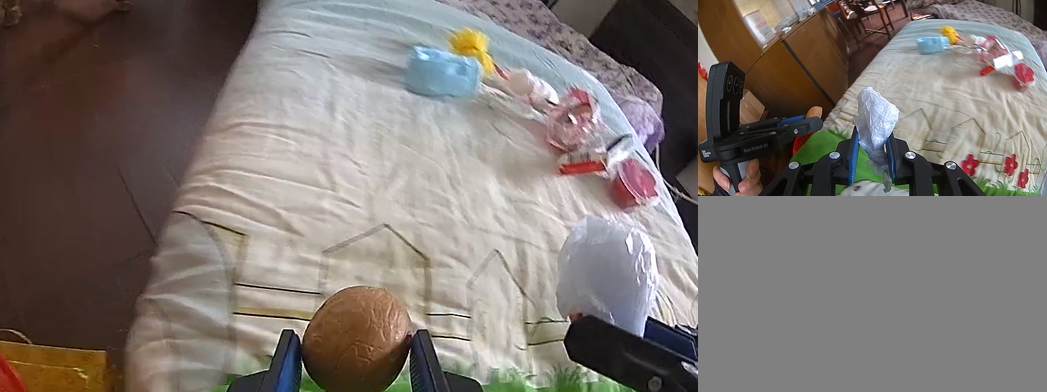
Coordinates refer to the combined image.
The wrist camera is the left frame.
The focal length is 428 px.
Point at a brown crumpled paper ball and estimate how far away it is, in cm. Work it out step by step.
Pixel: (357, 341)
Opposite edges: (313, 316), (402, 367)
Span in pixels = √((402 - 313)² + (367 - 316)²) = 103 px
Actual span ≈ 2.9 cm
Depth = focal length · actual span / span in pixels = 428 · 2.9 / 103 = 12.1 cm
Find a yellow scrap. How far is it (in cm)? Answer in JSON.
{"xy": [470, 44], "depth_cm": 36.4}
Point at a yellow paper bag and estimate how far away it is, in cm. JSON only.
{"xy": [64, 381], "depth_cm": 41.4}
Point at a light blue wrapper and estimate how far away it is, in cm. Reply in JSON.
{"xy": [442, 71], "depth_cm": 32.5}
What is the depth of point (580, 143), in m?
0.354
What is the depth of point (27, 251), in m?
0.634
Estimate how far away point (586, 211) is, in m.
0.326
